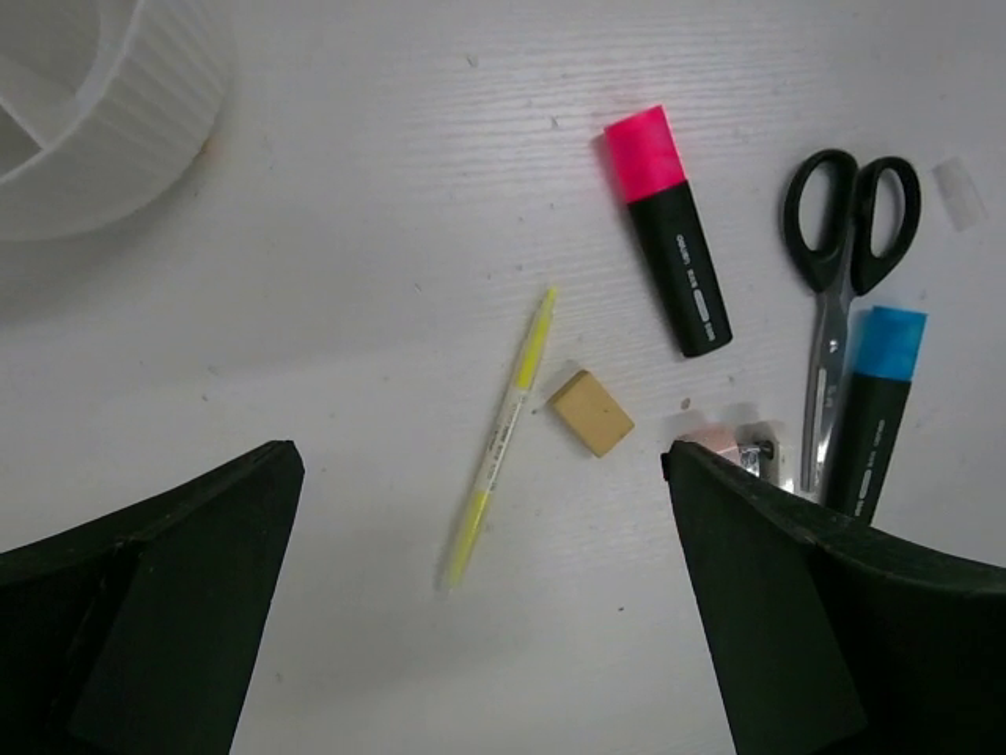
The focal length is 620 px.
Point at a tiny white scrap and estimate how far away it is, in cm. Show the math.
Position in the image: (954, 191)
Endpoints: (943, 161), (972, 225)
Span in the image = √((972 − 943)² + (225 − 161)²) = 70 px
Actual span ≈ 3.4 cm
Depth = focal length × actual span ÷ span in the image = 620 × 3.4 ÷ 70 = 30.1 cm
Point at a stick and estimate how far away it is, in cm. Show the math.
Position in the image: (500, 438)
Endpoints: (448, 585), (554, 289)
Span in the image = √((554 − 448)² + (585 − 289)²) = 314 px
Actual span ≈ 14.0 cm
Depth = focal length × actual span ÷ span in the image = 620 × 14.0 ÷ 314 = 27.6 cm
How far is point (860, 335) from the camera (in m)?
0.287
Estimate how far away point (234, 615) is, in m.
0.114
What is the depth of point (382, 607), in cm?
27.5
